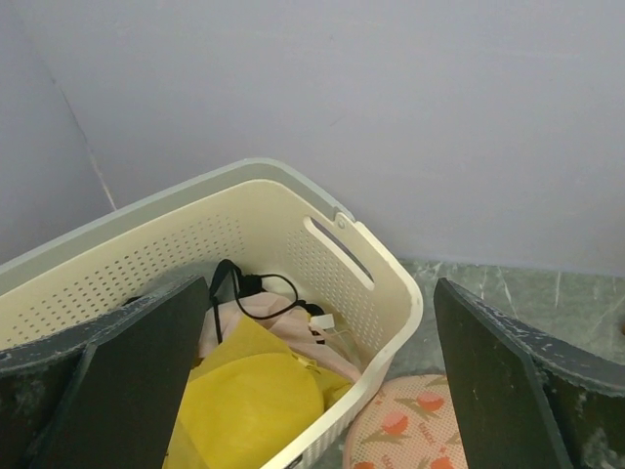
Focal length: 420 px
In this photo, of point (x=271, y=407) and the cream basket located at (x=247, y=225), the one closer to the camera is point (x=271, y=407).
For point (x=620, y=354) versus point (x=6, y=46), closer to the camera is point (x=6, y=46).
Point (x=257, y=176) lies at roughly 47 cm from the camera.
